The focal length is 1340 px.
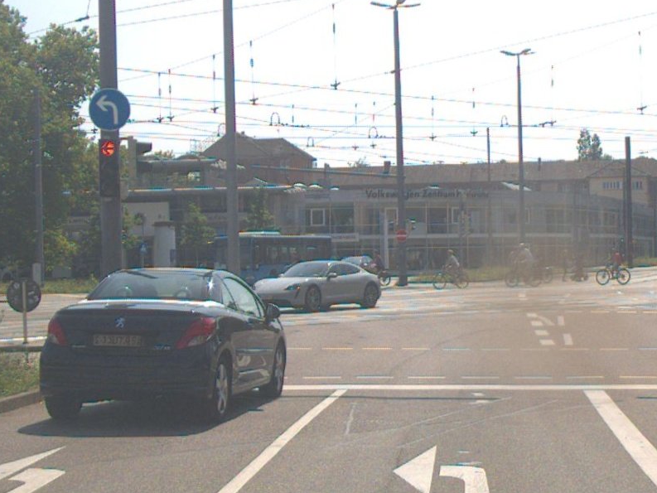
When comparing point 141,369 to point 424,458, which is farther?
point 141,369

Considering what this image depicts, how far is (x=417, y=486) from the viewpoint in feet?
29.4

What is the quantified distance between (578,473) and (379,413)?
4.19 m

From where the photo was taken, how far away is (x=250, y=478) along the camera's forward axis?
924 centimetres

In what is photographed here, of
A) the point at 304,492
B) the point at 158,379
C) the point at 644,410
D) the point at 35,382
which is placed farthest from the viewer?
the point at 35,382

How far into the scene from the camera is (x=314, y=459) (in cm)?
1022

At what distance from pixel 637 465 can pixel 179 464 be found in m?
3.45

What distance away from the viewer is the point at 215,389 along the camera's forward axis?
12.3 metres

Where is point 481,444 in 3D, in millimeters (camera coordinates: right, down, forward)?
(1279, 1571, 11077)

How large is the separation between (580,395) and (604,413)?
1657mm

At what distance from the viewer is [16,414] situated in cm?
1326

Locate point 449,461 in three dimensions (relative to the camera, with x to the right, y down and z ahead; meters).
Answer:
(0.92, 1.56, 10.19)

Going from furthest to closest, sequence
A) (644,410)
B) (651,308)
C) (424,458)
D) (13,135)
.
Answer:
(13,135)
(651,308)
(644,410)
(424,458)

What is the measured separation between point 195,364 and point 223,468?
8.21ft

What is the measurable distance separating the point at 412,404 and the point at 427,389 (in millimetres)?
1604

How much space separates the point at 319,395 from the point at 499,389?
84.4 inches

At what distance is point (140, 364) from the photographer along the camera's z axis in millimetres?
12146

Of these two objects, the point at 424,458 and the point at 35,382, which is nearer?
the point at 424,458

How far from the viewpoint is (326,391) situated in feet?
51.5

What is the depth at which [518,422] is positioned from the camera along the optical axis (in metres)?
12.6

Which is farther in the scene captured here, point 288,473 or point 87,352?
point 87,352

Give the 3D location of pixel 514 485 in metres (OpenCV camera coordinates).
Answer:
(1.26, 1.55, 9.03)

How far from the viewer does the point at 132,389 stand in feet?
39.7
